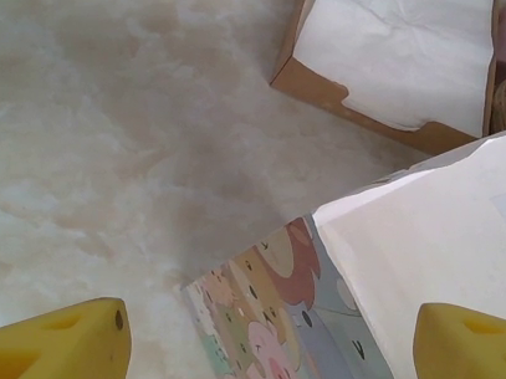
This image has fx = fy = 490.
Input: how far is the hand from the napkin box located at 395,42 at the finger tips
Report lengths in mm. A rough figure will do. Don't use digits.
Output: four hundred thirty-two millimetres
